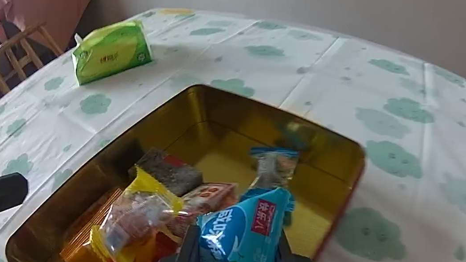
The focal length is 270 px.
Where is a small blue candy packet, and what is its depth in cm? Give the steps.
Position in the image: (242, 235)
Opposite edges: (200, 239), (277, 243)
Span in pixels = sqrt((277 - 200)^2 + (243 - 239)^2) = 77 px
True span: about 3.0 cm
Depth = focal length * true span / span in pixels = 270 * 3.0 / 77 = 10.5 cm
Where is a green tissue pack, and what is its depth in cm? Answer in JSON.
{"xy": [117, 47], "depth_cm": 38.0}
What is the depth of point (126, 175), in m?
0.23
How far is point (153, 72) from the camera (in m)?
0.39
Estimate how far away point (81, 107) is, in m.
0.35
